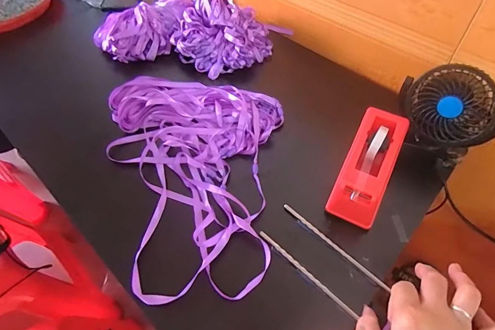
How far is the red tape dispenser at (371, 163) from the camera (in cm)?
42.7
